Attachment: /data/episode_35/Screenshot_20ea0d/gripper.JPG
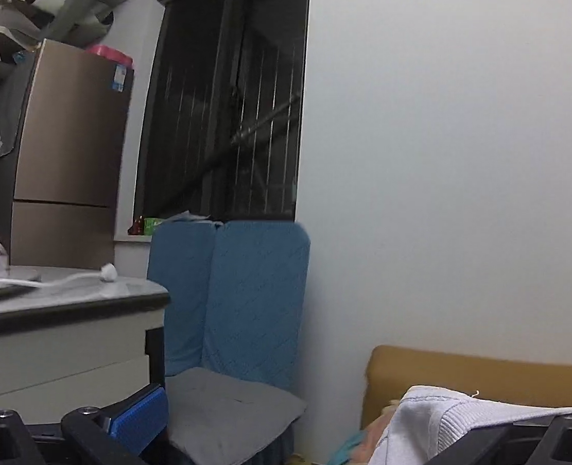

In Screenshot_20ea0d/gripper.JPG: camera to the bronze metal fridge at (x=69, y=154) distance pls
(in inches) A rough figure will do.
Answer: 58in
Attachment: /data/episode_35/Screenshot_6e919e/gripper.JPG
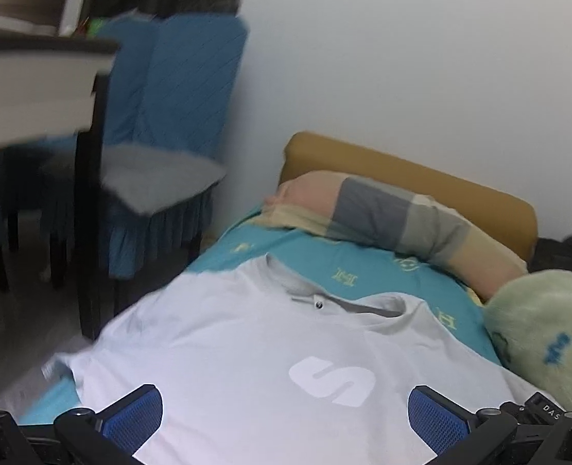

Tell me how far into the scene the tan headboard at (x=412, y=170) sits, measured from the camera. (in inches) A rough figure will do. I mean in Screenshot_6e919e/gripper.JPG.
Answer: 44in
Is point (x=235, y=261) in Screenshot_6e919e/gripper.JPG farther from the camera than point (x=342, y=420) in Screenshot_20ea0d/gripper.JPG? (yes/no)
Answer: no
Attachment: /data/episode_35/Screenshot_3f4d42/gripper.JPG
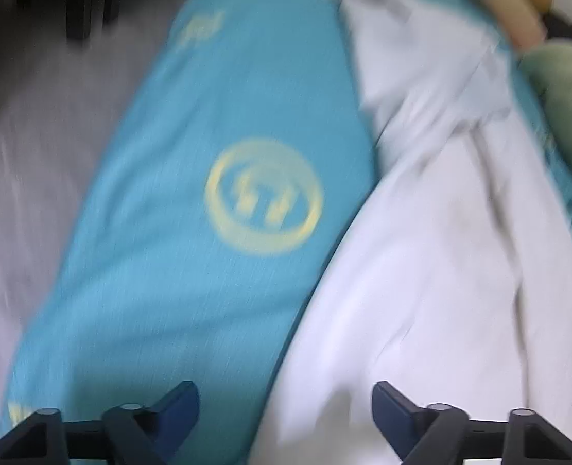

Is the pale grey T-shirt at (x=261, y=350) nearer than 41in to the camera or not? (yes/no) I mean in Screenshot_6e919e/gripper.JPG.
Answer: yes
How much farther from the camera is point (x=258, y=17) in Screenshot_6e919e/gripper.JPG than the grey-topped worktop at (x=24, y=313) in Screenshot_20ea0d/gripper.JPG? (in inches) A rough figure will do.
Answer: 31in
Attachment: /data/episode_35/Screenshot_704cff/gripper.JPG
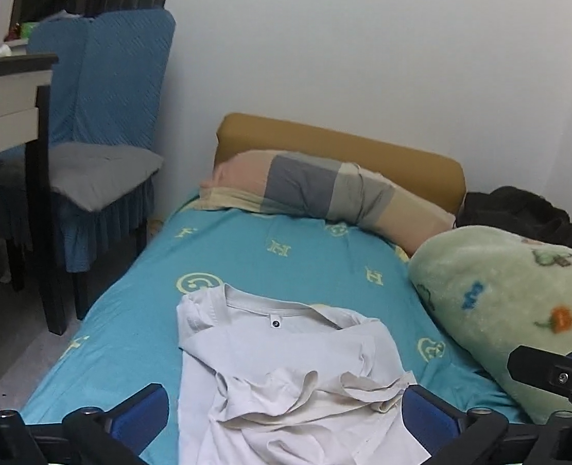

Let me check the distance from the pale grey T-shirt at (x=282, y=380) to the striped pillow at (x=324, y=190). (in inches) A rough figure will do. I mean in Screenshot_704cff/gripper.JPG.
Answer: 25in
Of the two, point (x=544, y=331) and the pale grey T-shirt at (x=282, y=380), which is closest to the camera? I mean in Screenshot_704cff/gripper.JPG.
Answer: the pale grey T-shirt at (x=282, y=380)
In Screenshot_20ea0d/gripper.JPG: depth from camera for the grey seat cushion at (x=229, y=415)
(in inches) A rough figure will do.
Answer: 33in
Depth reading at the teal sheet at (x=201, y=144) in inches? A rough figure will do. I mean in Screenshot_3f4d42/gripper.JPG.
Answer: 10in
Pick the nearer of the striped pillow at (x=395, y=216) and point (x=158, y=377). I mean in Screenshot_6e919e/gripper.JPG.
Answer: point (x=158, y=377)
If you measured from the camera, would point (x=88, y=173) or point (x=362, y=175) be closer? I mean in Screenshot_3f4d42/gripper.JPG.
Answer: point (x=362, y=175)
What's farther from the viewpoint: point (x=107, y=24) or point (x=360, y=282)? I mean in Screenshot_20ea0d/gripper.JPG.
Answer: point (x=107, y=24)
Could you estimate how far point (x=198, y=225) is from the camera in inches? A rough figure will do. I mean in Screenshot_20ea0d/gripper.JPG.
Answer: 53in
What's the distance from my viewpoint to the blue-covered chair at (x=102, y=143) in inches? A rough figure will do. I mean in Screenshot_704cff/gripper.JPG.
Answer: 47in
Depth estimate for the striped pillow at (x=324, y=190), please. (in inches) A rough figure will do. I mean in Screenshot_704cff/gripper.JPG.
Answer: 37in
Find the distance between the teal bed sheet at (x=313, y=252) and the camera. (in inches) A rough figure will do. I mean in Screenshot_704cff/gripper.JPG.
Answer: 31in
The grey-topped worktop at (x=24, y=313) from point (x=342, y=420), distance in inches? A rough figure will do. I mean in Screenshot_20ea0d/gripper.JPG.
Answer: 41in
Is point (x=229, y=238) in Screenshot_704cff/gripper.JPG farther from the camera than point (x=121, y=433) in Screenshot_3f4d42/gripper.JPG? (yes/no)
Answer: yes
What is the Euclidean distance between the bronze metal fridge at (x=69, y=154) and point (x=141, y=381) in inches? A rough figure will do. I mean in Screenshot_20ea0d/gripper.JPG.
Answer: 49in
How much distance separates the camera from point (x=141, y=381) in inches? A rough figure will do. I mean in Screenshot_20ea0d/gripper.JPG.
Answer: 26in
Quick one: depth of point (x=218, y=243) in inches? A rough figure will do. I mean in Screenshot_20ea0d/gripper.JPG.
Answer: 49in
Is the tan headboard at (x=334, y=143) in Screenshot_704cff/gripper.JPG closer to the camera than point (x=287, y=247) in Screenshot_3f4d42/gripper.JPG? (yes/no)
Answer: no
